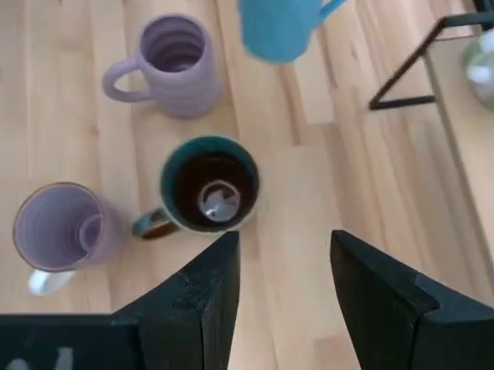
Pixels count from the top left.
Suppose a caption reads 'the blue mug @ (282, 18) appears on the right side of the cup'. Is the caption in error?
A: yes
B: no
B
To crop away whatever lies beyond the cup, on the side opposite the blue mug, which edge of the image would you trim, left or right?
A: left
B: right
A
